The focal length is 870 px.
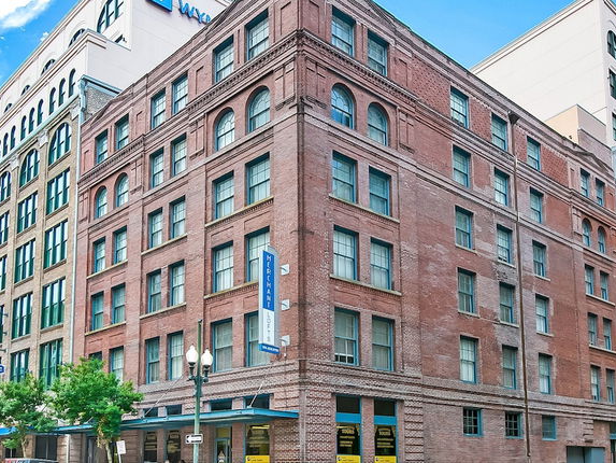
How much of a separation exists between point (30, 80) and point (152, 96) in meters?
23.9

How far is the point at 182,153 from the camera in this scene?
4081 centimetres

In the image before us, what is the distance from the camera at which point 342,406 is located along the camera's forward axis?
32.4 m

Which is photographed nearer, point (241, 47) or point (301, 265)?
point (301, 265)

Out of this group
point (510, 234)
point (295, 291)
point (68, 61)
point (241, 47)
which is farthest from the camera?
point (68, 61)

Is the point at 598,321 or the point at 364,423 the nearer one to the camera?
the point at 364,423

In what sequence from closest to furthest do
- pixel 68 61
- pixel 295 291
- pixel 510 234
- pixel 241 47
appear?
pixel 295 291 < pixel 241 47 < pixel 510 234 < pixel 68 61

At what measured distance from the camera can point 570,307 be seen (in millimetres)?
48352

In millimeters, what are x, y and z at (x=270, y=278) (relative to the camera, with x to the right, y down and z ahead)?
(-1381, 1715, 31799)

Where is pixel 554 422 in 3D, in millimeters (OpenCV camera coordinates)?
(12463, 9669, 44463)

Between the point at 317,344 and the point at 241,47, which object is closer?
the point at 317,344

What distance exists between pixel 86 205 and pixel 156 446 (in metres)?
15.7

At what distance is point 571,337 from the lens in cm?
4778

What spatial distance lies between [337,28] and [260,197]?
8.08 m

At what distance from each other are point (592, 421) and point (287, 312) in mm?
24098

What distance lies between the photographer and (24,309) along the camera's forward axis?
5341cm

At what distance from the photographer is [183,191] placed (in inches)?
1560

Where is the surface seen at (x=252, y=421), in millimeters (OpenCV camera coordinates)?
(-2035, 6905, 31524)

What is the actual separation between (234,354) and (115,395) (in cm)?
544

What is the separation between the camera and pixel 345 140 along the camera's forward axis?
3527 centimetres

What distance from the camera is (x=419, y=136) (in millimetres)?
39874

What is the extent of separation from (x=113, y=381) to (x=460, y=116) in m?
21.3

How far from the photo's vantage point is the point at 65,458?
148 ft
